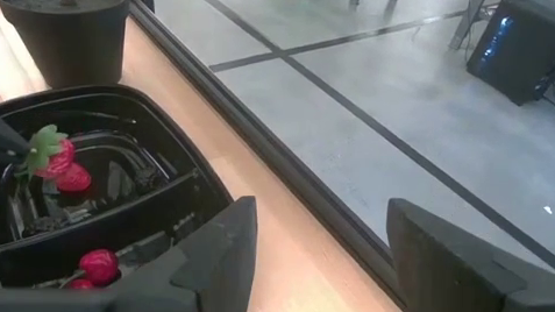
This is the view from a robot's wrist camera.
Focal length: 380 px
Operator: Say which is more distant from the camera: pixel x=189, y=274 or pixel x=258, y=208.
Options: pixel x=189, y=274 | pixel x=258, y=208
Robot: pixel x=258, y=208
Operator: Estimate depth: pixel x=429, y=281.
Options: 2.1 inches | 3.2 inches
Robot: 3.2 inches
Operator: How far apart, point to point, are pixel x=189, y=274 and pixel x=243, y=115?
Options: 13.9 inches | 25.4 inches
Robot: 13.9 inches
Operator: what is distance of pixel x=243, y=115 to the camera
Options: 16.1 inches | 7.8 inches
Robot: 16.1 inches
